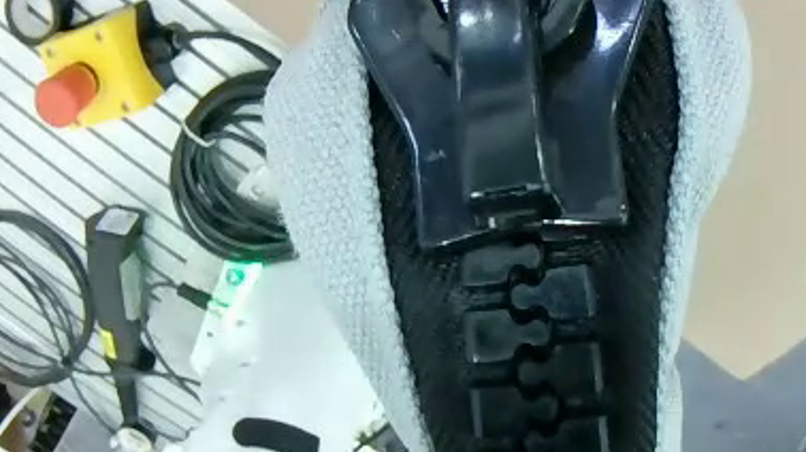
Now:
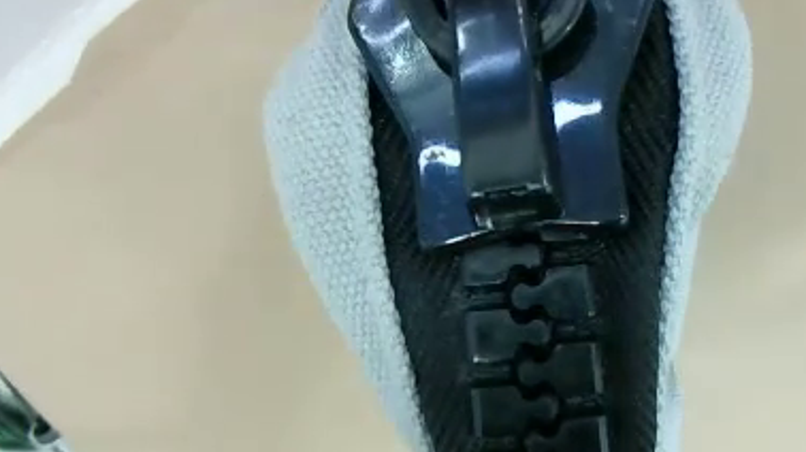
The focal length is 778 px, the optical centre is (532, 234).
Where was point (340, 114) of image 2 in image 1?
moved
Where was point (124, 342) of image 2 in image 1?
out of view
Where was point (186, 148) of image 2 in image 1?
out of view
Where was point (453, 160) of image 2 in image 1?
moved
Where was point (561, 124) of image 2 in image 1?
moved
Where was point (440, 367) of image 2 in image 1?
on the gripper
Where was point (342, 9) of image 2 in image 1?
on the gripper
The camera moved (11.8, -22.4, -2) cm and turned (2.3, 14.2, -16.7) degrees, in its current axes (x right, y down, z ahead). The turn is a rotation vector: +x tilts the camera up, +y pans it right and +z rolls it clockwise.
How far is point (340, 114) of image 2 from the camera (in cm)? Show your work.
Same point in image 1: it moved, so can't triangulate
Estimated depth ≈ 8.1 cm
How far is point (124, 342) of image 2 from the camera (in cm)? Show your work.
Same point in image 1: out of view, so can't triangulate
Estimated depth ≈ 37.0 cm
